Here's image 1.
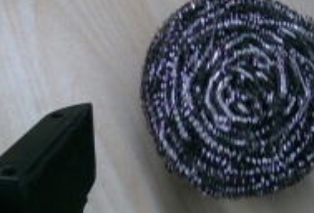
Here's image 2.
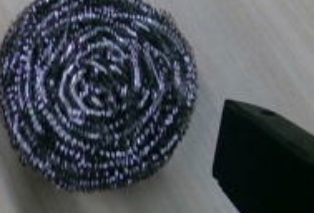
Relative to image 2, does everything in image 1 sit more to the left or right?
right
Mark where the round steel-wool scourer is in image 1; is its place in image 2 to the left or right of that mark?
left
